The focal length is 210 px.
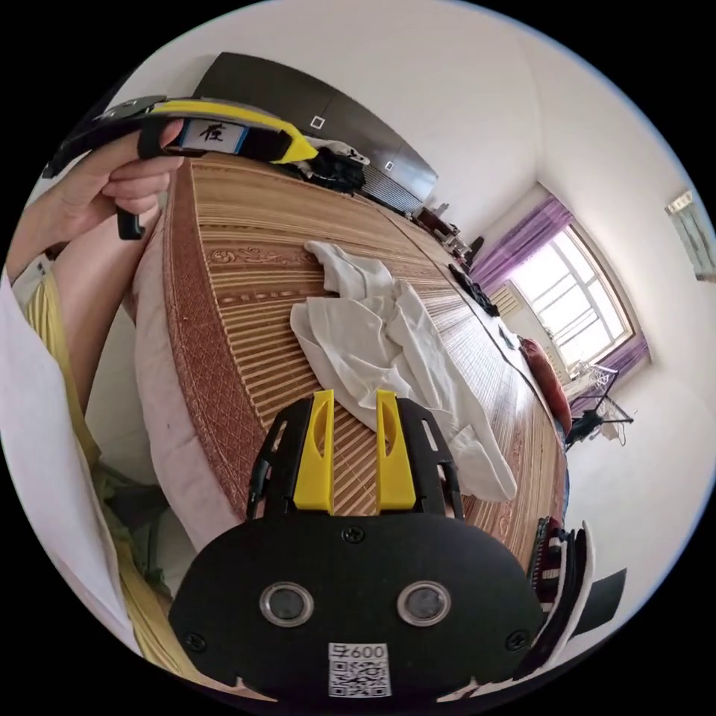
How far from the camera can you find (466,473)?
28.0 cm

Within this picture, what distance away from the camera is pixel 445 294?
845 millimetres

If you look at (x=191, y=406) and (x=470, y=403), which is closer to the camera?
(x=191, y=406)

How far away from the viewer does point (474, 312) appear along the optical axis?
1008 mm

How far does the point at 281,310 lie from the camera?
0.970 feet

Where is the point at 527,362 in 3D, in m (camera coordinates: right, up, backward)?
(1.207, 0.023, -1.208)

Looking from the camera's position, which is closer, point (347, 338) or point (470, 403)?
point (347, 338)

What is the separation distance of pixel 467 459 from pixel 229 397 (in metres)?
0.344

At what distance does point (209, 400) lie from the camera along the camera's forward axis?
7.27 inches

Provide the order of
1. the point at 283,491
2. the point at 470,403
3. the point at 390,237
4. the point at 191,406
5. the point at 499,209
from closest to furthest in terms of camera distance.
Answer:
the point at 283,491 → the point at 191,406 → the point at 470,403 → the point at 390,237 → the point at 499,209

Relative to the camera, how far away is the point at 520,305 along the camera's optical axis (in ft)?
11.627

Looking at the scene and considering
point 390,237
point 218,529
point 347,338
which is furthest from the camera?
point 390,237

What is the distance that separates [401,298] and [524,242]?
4.690 metres

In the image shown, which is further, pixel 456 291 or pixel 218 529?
pixel 456 291

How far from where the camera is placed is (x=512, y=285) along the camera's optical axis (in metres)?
3.506

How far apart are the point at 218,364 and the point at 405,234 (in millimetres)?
1260

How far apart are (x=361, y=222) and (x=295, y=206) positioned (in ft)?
1.086

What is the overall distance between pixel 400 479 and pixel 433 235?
266.1cm

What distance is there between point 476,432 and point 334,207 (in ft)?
2.963

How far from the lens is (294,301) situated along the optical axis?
31.9 cm

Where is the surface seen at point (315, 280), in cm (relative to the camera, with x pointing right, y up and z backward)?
(-8.2, 16.3, -37.6)

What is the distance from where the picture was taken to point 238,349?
0.751 ft

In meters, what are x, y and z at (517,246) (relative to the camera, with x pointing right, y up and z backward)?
(3.173, 2.378, -3.057)
